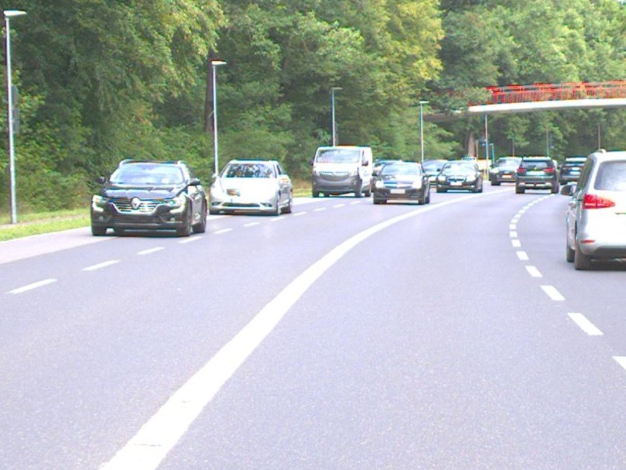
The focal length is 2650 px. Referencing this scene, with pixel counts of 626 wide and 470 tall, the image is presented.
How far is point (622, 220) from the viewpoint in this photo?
36.1m

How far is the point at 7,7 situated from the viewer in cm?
7469

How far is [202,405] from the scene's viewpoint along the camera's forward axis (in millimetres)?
16086

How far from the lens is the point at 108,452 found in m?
13.5
